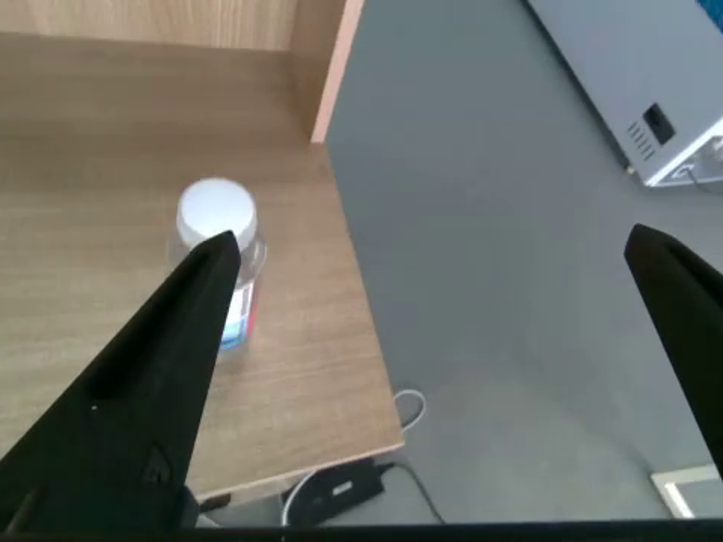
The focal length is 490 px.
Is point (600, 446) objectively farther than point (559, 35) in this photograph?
No

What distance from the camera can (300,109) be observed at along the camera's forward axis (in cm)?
56.2

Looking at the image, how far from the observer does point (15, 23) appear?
0.48 metres

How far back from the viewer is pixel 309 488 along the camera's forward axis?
105.4 cm

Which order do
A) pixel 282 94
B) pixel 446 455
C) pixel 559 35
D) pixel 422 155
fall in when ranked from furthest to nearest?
pixel 559 35 > pixel 422 155 > pixel 446 455 > pixel 282 94

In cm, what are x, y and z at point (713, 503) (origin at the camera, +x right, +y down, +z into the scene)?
(97.1, 64.4, 128.3)

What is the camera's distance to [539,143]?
1809mm

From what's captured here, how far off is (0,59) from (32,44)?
3.3 cm

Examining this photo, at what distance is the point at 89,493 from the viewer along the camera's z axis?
0.06 metres

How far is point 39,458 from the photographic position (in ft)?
0.22

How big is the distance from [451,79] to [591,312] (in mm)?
1009

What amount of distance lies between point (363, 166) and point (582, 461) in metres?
1.07

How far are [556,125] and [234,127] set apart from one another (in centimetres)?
168.1

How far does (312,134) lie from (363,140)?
43.75 inches

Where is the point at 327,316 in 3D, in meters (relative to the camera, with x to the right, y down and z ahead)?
(-0.030, 0.043, 0.460)

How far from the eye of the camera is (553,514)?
119.6 cm

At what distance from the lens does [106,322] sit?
40.6 cm

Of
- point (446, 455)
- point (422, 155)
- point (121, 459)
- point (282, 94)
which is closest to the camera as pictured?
point (121, 459)

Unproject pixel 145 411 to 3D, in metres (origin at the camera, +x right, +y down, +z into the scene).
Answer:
(-0.033, 0.021, 0.076)

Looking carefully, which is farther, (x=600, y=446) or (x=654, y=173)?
(x=654, y=173)

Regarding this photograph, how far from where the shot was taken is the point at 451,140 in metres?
1.71

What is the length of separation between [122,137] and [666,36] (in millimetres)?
1842

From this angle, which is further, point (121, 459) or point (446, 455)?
point (446, 455)
